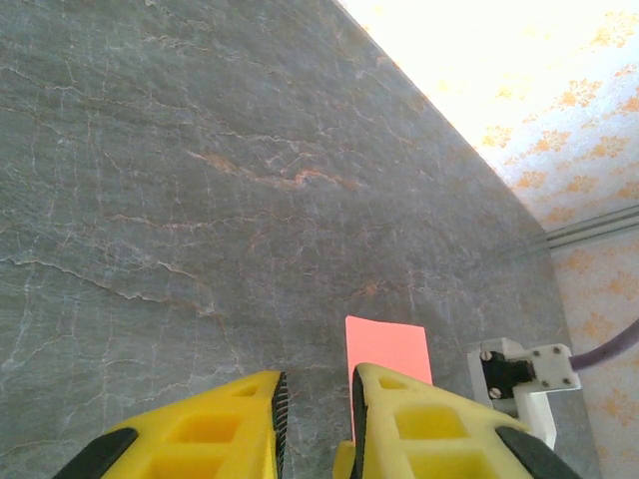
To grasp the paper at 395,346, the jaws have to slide right.
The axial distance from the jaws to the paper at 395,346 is 0.20 meters.
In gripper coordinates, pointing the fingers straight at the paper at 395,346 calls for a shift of 0.07 meters to the right and 0.16 meters down.
